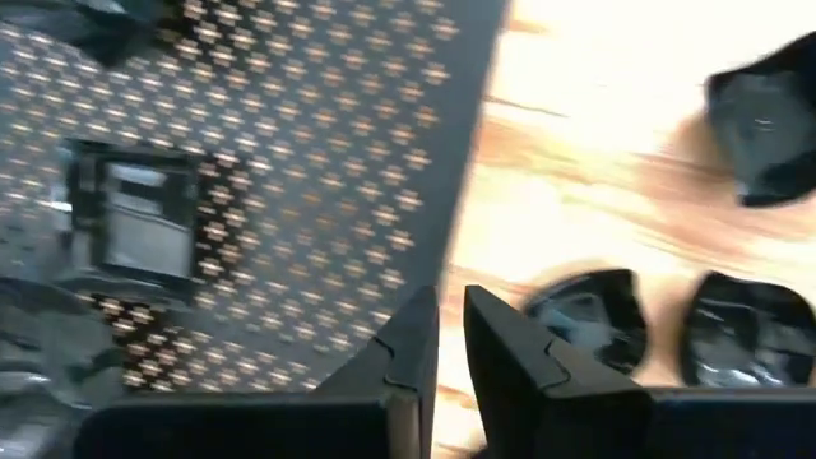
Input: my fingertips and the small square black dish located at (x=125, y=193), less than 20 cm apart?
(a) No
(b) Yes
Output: b
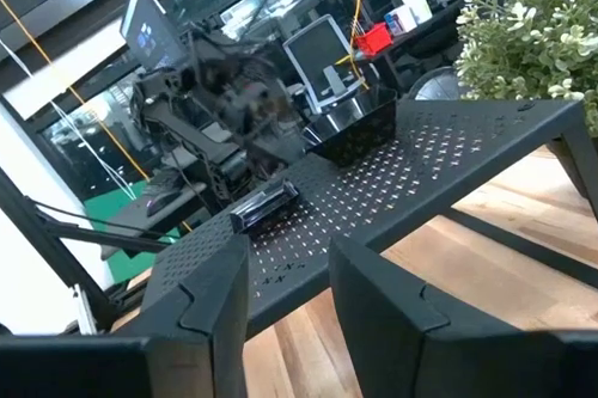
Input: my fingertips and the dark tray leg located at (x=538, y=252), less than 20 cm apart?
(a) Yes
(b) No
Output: b
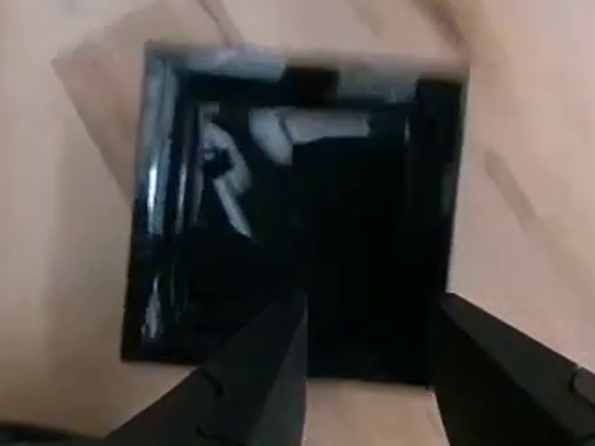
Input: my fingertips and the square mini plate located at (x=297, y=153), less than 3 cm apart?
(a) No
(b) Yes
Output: a
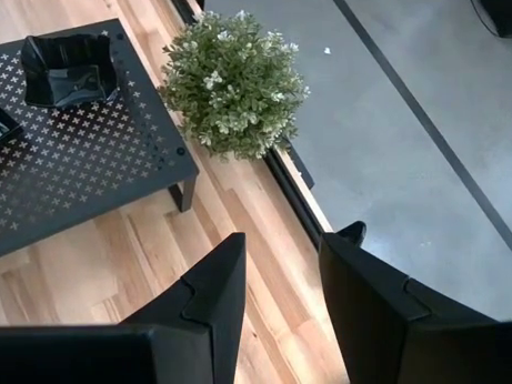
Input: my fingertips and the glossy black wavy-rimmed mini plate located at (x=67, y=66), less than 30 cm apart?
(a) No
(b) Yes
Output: a
